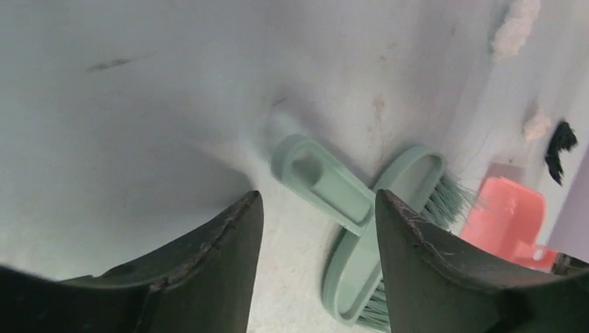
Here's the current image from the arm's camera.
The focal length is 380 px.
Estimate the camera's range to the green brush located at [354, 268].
roughly 0.21 metres
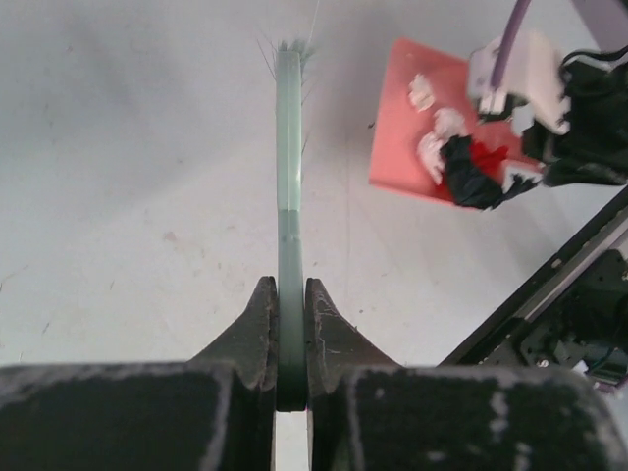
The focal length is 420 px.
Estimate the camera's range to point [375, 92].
roughly 0.46 metres
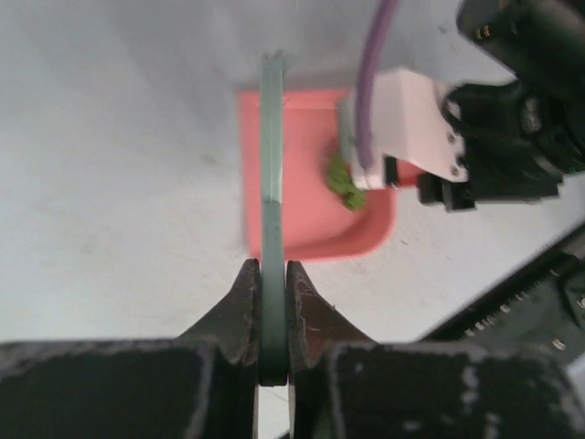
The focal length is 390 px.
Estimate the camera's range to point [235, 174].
roughly 0.33 metres
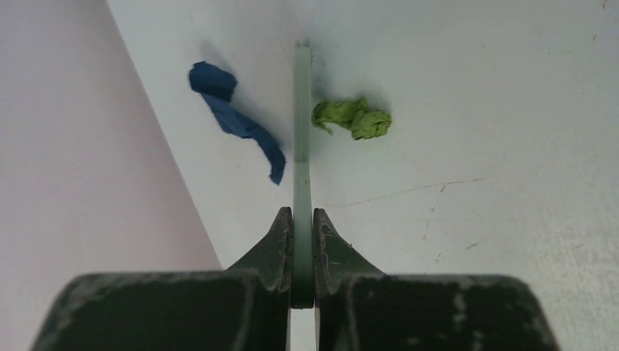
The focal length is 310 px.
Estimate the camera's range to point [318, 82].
roughly 0.26 metres
